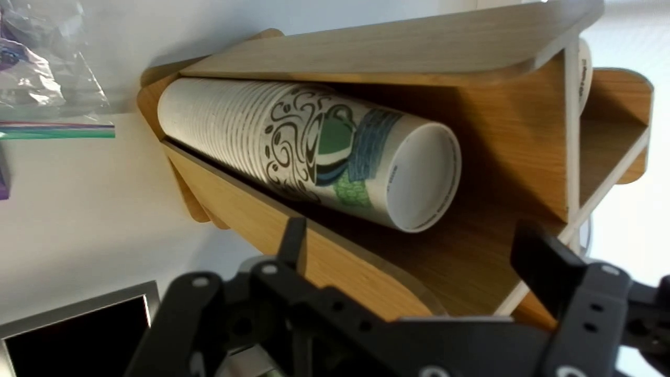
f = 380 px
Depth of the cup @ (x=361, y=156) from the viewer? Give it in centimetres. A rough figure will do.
19 cm

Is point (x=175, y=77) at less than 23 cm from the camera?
No

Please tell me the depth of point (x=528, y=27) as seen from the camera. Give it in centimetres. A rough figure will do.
18 cm

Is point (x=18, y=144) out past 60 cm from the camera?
No

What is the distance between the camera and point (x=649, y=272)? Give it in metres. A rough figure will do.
0.77 m

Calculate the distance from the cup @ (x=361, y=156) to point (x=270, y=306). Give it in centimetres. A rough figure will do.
10 cm

